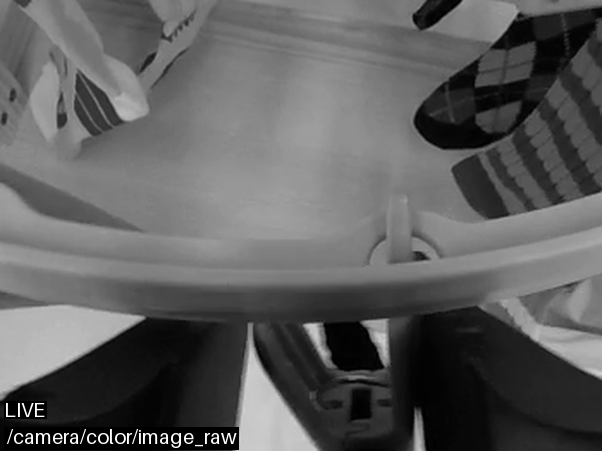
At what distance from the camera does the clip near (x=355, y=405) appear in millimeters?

120 millimetres.

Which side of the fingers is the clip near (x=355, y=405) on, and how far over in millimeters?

Right by 6 millimetres.

